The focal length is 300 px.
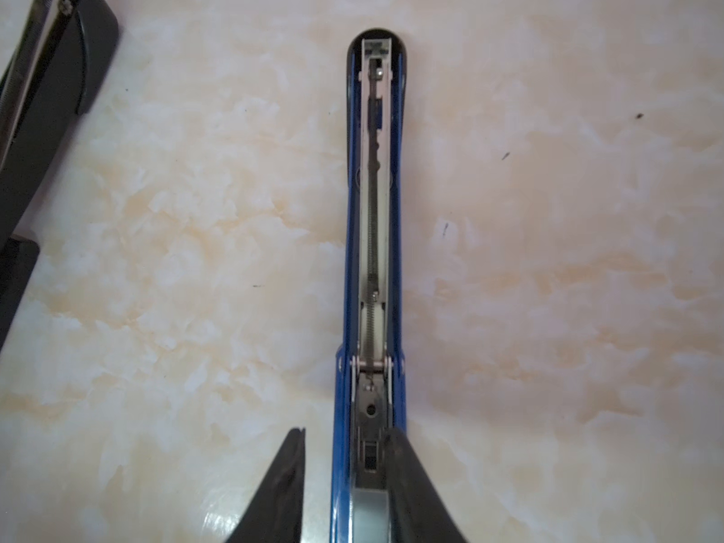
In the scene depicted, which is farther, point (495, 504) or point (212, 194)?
point (212, 194)

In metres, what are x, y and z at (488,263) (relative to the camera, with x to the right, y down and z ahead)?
(0.062, -0.004, 0.153)

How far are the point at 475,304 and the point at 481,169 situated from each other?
65 mm

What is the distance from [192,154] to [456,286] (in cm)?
15.7

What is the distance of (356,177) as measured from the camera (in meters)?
0.14

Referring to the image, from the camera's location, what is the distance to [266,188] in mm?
161

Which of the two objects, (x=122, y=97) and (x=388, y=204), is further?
(x=122, y=97)

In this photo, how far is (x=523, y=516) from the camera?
0.452ft

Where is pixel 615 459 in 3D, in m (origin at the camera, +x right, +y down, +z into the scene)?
(0.111, 0.078, 0.141)

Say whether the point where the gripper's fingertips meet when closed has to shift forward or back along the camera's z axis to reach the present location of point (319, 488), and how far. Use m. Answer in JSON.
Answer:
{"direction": "forward", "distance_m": 0.046}

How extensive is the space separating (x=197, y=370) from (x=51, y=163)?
13.5 centimetres

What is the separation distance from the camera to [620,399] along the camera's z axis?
14.4 centimetres

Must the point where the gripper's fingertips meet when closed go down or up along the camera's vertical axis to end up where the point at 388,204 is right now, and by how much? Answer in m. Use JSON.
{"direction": "up", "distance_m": 0.078}

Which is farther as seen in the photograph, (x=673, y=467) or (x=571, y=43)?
(x=571, y=43)

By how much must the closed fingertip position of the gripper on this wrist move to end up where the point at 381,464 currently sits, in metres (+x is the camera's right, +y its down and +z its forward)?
(0.014, 0.018, 0.023)

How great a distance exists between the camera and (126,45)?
0.18 metres

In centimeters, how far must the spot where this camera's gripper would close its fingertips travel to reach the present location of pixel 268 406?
6.6

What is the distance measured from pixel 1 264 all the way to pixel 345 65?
0.688 ft

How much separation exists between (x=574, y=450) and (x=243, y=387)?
154mm

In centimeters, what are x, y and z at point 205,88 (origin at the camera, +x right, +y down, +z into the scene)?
(-9.1, -9.9, 17.0)

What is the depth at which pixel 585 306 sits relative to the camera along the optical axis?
150 mm

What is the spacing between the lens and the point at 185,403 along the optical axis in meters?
0.15

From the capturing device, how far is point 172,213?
160mm

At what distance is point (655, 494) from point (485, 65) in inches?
8.08

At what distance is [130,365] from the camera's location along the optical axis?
0.15m
